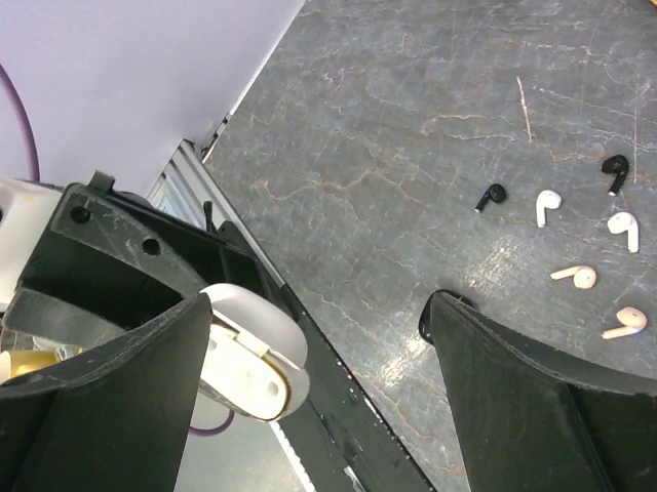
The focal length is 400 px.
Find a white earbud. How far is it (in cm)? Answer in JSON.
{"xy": [623, 222], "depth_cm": 30.5}
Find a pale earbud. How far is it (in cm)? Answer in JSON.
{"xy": [582, 274], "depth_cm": 31.5}
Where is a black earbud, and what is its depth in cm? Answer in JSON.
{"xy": [617, 164], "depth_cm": 31.5}
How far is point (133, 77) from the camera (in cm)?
58.8
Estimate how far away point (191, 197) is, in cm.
65.2
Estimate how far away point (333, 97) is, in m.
0.514
